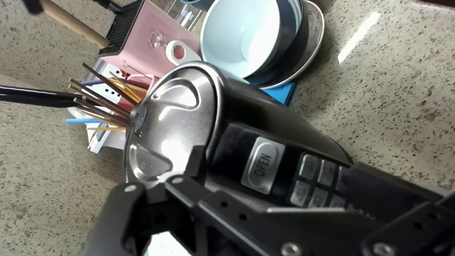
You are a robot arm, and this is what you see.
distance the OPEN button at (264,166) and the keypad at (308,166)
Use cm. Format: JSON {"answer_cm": 2.5}
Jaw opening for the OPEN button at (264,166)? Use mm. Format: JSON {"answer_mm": 18}
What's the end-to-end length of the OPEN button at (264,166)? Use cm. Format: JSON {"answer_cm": 3.0}
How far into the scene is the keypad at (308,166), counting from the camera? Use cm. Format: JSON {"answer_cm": 14.7}
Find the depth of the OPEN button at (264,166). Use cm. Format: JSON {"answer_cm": 14.9}
